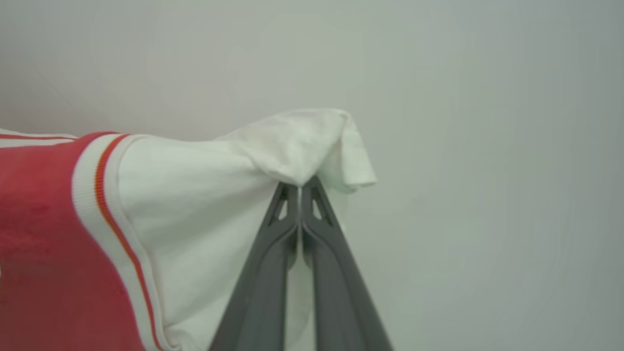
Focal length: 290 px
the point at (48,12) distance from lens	22.7 cm
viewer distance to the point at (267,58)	22.7 cm
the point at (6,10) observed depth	22.9 cm
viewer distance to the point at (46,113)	25.4 cm
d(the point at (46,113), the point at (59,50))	6.4 cm
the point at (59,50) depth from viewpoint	23.6 cm
